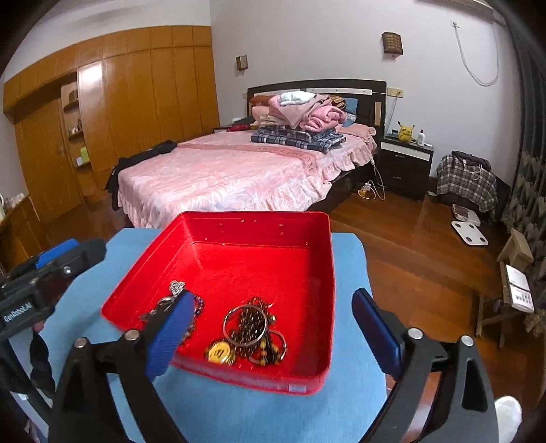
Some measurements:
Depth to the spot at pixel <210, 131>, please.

326.9 centimetres

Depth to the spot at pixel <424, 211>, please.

136.7 centimetres

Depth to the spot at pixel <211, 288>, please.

28.4 centimetres

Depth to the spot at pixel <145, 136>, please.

242.9 centimetres

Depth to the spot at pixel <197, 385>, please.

16.6 centimetres

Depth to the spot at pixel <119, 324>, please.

19.2 centimetres

